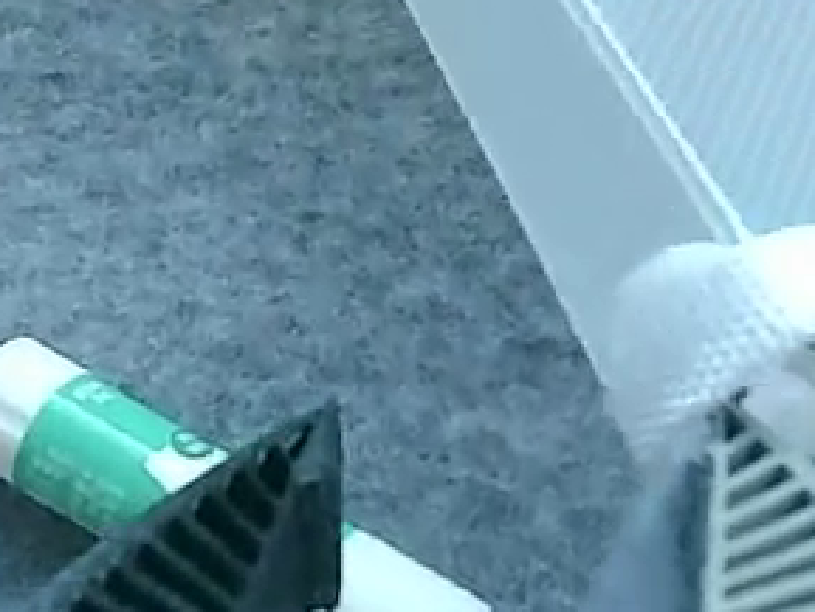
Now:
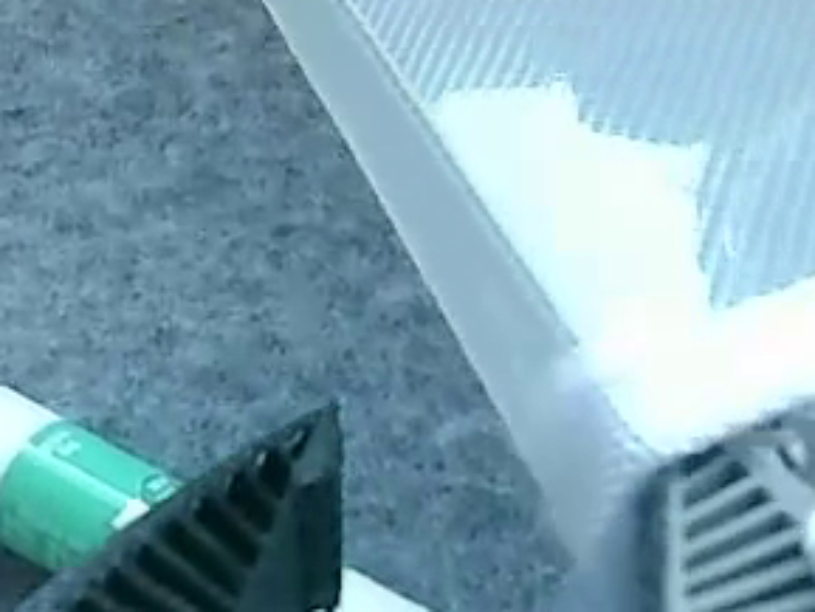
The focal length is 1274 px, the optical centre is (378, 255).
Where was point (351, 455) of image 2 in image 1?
[356, 446]
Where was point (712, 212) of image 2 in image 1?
moved
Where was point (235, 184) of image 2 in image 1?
[266, 167]
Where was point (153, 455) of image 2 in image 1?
[173, 418]
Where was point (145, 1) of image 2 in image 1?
out of view
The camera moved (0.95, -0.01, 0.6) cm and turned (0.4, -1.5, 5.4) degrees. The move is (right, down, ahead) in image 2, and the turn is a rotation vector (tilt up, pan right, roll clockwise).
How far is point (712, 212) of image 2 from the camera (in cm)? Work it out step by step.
Same point in image 1: it moved, so can't triangulate
Estimated depth ≈ 17.7 cm
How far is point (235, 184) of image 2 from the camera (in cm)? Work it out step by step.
Same point in image 1: (266, 167)
Lens distortion: small
Corrected for the turn = (266, 167) rotated by (-0.4, 1.5, -5.4) degrees = (292, 185)
Parallax in x = 292 − 235 = 57 px
Pixels from centre = 292 − 378 = -86 px
Depth = (focal length × move right − pixels from centre × move ahead) ÷ parallax = (1274 × 0.95 − (-86) × 0.6) ÷ 57 = (1210.3 − (-51.6)) ÷ 57 = 1261.9 ÷ 57 = 22.1 cm
